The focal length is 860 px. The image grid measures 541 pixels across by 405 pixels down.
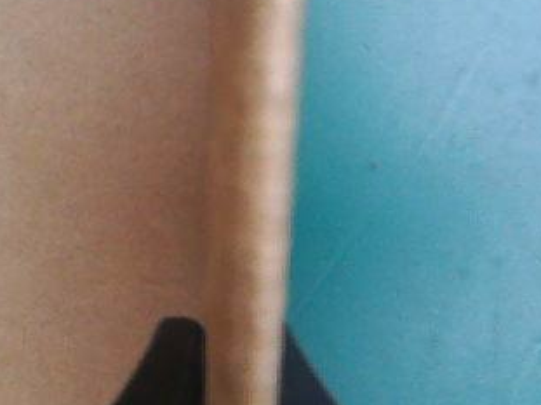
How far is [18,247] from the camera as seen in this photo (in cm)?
17.1

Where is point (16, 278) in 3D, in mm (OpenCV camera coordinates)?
(-52, 16, 173)

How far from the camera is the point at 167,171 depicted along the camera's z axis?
0.547 feet

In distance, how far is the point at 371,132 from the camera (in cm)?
16.7

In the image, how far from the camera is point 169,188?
16.8 cm

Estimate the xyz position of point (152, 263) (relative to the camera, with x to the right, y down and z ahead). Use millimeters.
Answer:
(-24, 12, 171)

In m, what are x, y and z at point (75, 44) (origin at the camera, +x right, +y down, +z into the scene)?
(-0.037, -0.030, 0.161)

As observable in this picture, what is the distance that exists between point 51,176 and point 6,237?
1.6 centimetres

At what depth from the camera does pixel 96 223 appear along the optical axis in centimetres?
17.0

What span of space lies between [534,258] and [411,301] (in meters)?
0.025

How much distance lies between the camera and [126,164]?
0.167m

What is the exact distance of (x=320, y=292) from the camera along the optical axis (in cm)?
17.5

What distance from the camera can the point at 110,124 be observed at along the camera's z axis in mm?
165

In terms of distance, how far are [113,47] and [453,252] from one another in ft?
0.253

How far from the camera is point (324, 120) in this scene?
0.167 meters

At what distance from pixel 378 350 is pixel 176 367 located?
0.083 metres

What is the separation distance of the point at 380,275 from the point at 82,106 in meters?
0.067
